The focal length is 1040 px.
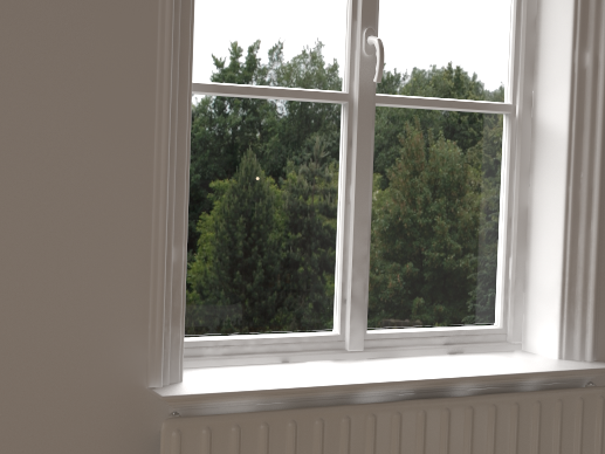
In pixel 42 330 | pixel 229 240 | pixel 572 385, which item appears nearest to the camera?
pixel 42 330

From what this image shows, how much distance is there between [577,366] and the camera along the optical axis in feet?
8.80

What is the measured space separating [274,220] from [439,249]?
1.64 feet

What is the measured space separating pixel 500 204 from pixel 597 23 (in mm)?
532

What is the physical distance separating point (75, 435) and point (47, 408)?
0.09 metres

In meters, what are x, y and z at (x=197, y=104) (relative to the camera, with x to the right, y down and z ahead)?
(-0.25, -0.29, 2.43)

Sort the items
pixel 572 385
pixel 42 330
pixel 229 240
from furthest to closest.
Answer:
pixel 572 385 → pixel 229 240 → pixel 42 330

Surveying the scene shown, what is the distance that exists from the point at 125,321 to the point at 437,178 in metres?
1.00

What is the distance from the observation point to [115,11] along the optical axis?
2.11 meters

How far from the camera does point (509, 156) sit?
286 centimetres

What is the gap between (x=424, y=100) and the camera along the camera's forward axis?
2.71m

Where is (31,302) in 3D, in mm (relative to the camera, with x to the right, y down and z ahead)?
(-548, 153, 2066)

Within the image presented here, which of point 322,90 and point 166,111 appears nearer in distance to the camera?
point 166,111

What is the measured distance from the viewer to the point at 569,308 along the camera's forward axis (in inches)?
109

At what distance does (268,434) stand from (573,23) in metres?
1.33

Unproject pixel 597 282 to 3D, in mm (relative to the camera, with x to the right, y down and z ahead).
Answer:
(762, 143, 2762)

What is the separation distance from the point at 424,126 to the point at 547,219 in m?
0.42

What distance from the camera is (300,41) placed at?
2551mm

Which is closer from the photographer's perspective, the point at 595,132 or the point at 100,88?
the point at 100,88

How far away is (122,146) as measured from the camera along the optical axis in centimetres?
213

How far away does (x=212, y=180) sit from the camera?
8.09ft

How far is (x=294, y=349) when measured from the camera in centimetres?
258

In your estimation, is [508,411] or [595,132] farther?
[595,132]
